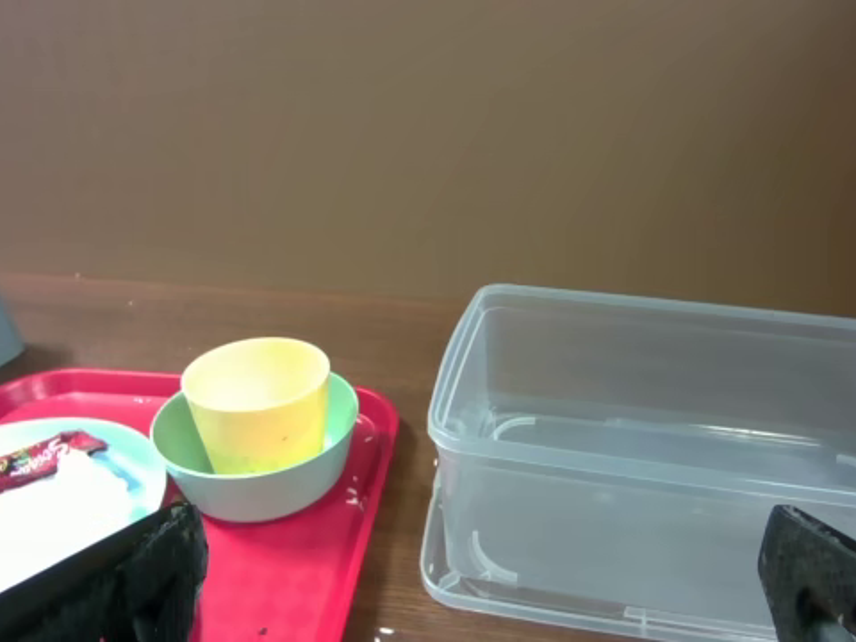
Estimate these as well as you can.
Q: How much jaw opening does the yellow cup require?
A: roughly 0.067 meters
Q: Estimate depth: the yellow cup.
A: roughly 0.329 meters
